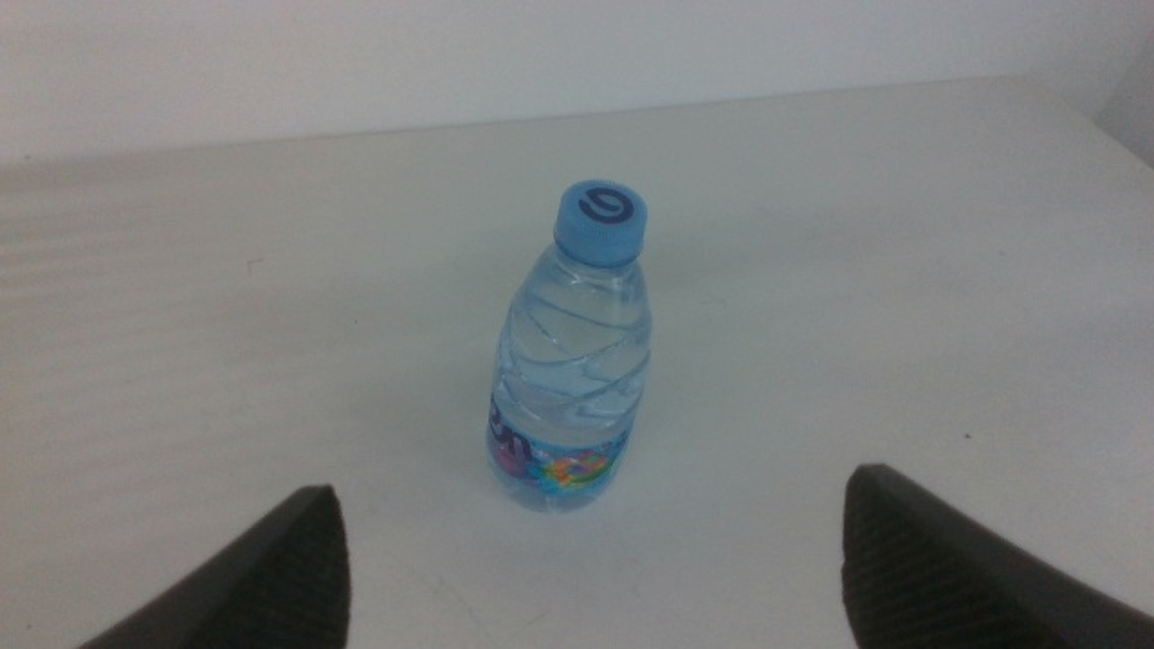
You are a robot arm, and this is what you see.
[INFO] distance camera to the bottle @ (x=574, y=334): 298 mm
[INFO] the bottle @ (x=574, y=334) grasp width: 63 mm
